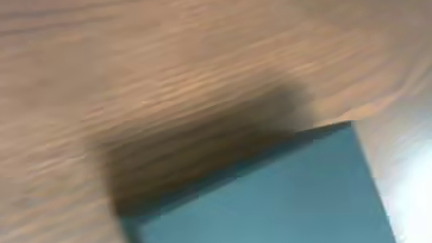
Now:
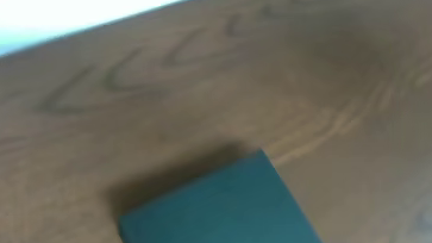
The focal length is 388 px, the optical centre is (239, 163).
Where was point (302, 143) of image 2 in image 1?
[370, 99]
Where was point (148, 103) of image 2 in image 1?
out of view
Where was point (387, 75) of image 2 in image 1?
out of view
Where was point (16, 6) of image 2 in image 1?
out of view
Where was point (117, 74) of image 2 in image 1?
out of view
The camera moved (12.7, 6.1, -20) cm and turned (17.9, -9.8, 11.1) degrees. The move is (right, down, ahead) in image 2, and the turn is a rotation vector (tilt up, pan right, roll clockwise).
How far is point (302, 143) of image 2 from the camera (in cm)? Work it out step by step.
Same point in image 1: (370, 99)
Lens distortion: small
Without the rotation = (370, 99) rotated by (-17.9, 9.8, -11.1) degrees = (443, 188)
Parallax in x = 443 - 302 = 141 px
Pixels from centre = 443 - 239 = 204 px
Depth = (focal length * move right - pixels from centre * move ahead) / parallax = (388 * 12.7 - 204 * (-20)) / 141 = (4927.6 - (-4080)) / 141 = 9007.6 / 141 = 63.9 cm
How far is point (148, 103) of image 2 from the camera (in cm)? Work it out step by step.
Same point in image 1: out of view, so can't triangulate
Depth: about 59.5 cm
